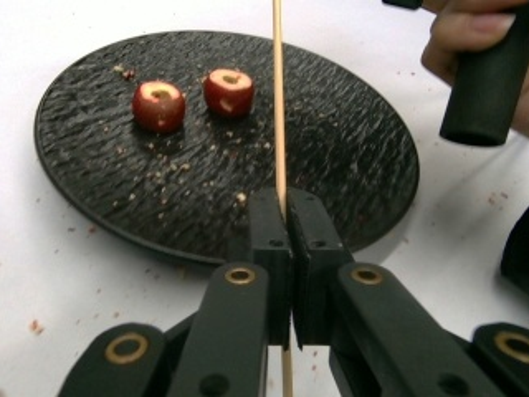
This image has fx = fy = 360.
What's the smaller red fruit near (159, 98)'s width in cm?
2.8

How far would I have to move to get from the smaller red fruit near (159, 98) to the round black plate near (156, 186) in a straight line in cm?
5.4

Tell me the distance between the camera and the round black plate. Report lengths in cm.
17.0

